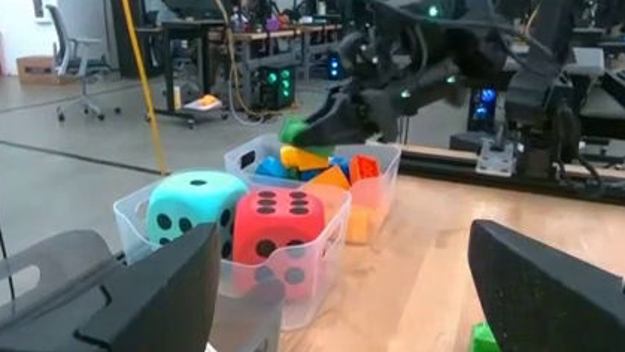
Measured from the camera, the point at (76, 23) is 215.9 inches away.
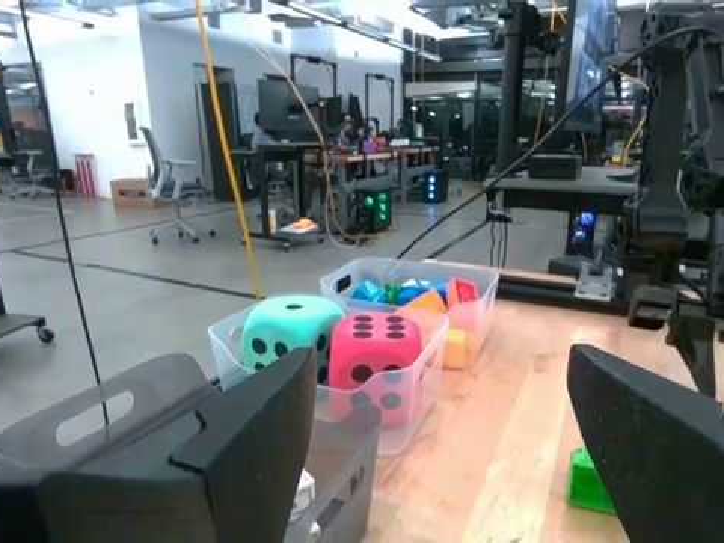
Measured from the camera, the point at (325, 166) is 170.4 inches away.
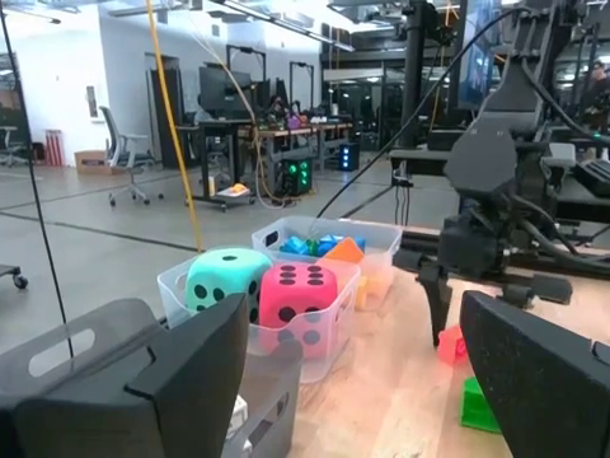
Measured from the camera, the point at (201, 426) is 2.9 inches away.
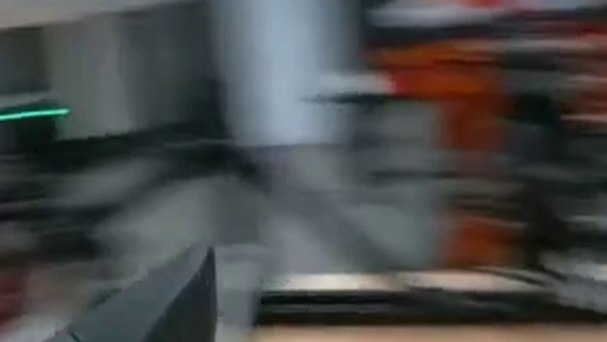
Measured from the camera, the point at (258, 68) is 106.5 inches away.
